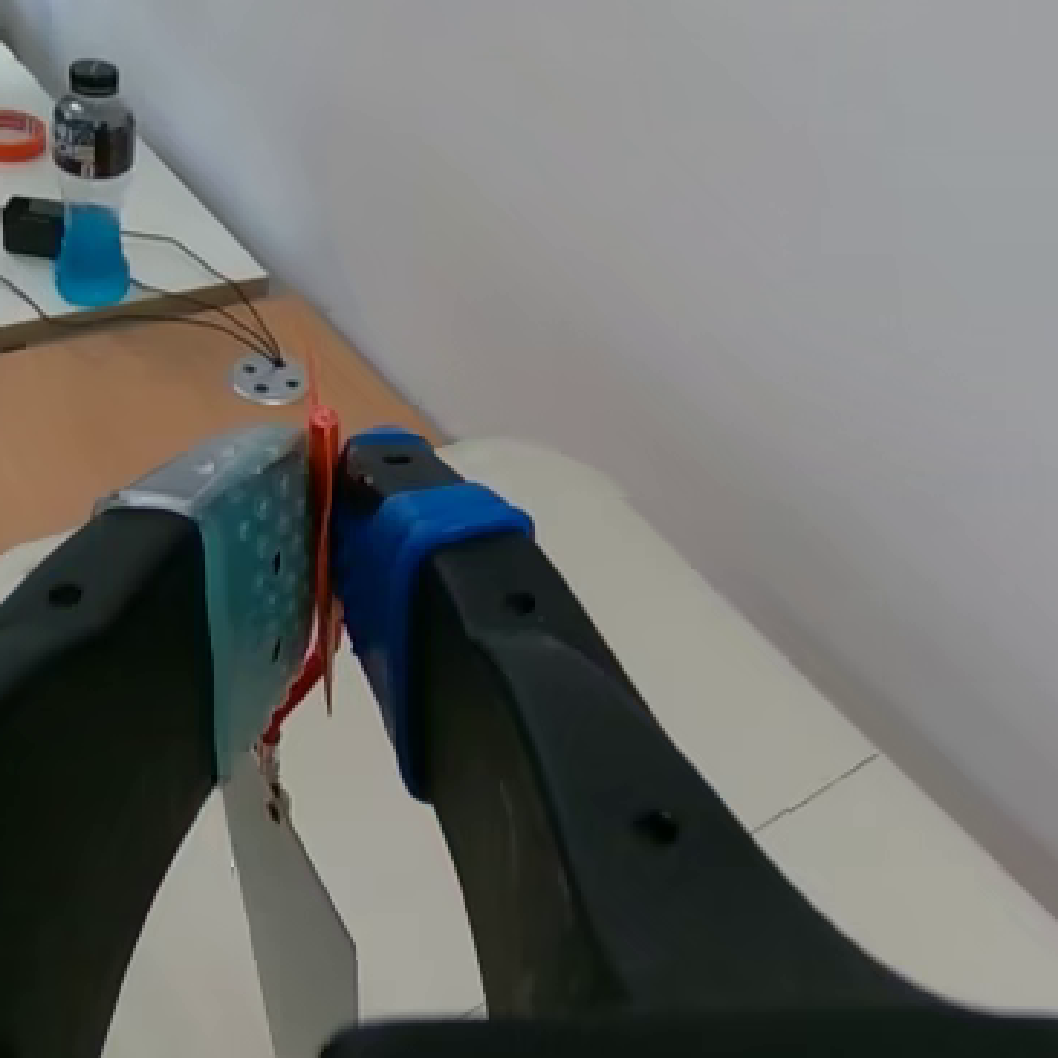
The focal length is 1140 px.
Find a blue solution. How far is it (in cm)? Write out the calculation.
Pixel: (93, 270)
Endpoints: (93, 206), (93, 307)
Span in pixels = 307 − 206 = 101 px
True span ≈ 9.5 cm
Distance from the camera = focal length × true span ÷ span in pixels = 1140 × 9.5 ÷ 101 = 107.2 cm
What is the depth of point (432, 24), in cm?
89.6
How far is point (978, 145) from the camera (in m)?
0.577
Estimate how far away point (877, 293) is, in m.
0.645
